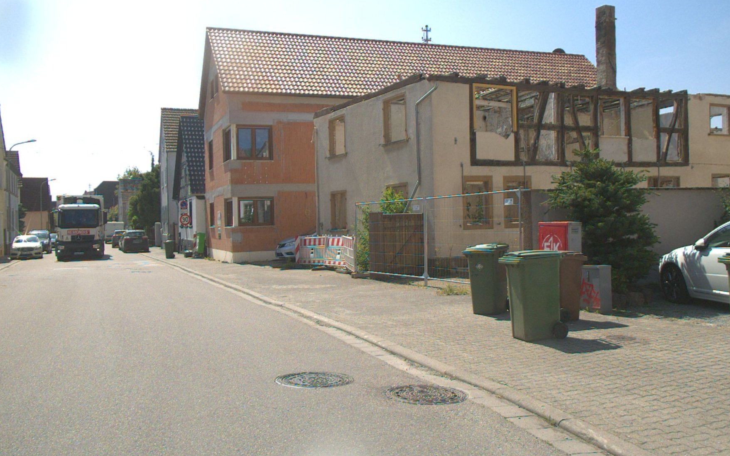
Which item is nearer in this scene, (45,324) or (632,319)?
(632,319)

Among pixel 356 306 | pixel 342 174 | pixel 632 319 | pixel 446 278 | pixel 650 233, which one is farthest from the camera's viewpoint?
pixel 342 174

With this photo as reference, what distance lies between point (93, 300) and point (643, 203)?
36.8 ft

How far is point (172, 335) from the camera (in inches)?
364

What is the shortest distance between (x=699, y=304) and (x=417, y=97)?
10.3 meters

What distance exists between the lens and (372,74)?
107ft

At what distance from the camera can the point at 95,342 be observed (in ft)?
28.7

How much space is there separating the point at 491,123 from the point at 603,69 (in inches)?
246

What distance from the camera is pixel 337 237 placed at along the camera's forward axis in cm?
2230

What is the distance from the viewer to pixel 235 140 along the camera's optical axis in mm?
28746

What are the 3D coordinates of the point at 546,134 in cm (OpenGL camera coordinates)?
(575, 283, -2121)

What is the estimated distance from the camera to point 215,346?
8.42 m

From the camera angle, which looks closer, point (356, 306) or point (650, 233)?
point (650, 233)

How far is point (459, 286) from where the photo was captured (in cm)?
1517

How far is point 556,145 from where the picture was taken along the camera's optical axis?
821 inches

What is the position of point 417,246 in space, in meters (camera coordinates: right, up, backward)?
(1.47, -0.49, -18.69)

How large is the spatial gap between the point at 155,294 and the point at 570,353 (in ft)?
36.0

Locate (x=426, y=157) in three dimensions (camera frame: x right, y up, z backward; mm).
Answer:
(1717, 1909, -18851)

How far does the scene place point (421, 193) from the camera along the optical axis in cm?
1912

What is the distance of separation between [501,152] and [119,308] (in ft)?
38.0

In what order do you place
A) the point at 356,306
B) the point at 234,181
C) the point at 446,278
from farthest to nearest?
the point at 234,181
the point at 446,278
the point at 356,306

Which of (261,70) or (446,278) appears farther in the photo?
(261,70)

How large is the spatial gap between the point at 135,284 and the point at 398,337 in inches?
490
